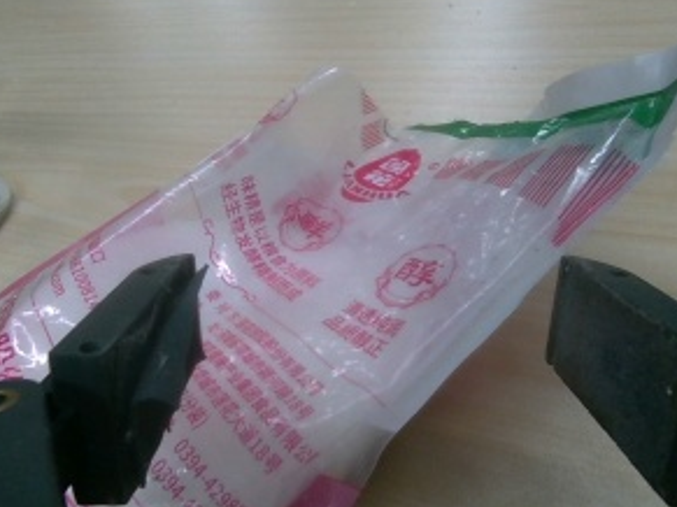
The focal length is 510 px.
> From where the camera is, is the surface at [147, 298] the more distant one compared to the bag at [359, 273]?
No
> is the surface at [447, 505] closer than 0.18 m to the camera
Yes
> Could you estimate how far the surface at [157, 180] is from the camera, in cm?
23.5 cm
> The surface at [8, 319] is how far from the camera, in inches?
4.5 in
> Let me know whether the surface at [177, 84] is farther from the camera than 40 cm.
No
